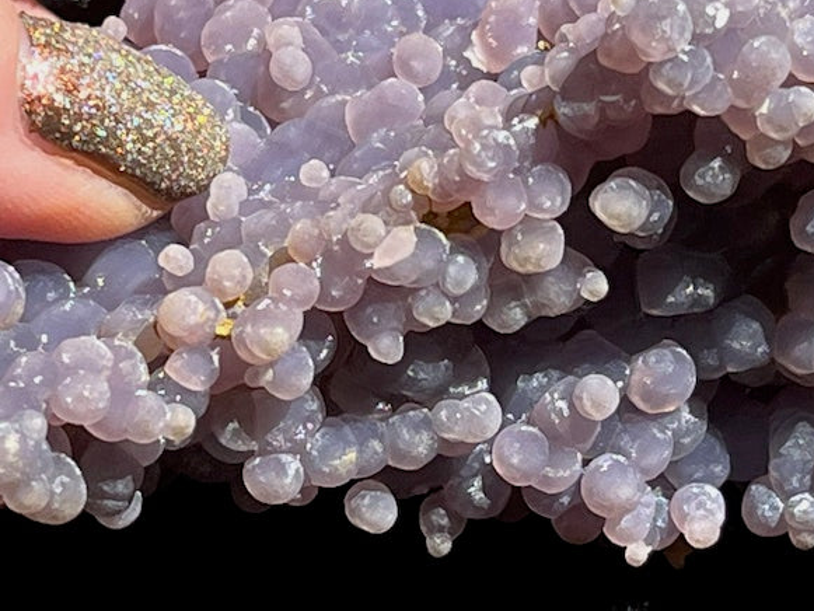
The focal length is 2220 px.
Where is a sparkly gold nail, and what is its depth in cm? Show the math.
Pixel: (118, 108)
Opposite edges: (23, 44), (216, 173)
Size in the image = √((216 - 23)² + (173 - 44)²) = 232 px
True size ≈ 1.5 cm
Depth = focal length × true size / size in the image = 2220 × 1.5 / 232 = 14.4 cm
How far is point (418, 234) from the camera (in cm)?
13.7
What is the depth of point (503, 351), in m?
0.151
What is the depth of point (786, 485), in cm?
15.0
